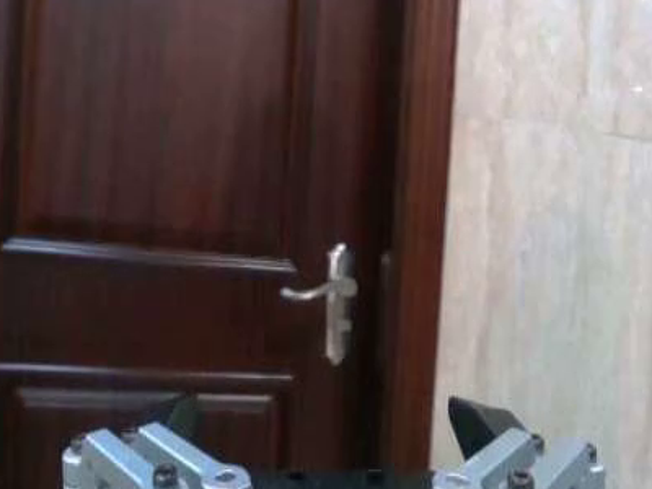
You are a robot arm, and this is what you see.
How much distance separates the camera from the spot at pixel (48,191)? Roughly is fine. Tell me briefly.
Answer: 74 cm or so.
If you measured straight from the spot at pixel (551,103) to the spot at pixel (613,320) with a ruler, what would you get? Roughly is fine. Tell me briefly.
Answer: Just about 29 cm.
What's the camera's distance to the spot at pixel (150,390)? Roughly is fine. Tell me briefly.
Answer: Close to 79 cm.
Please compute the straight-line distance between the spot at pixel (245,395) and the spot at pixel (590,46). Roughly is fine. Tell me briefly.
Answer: About 69 cm, straight-line.
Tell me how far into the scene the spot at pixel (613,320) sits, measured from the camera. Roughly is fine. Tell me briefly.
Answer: Maybe 88 cm.
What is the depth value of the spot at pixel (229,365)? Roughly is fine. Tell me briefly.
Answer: 82 cm.
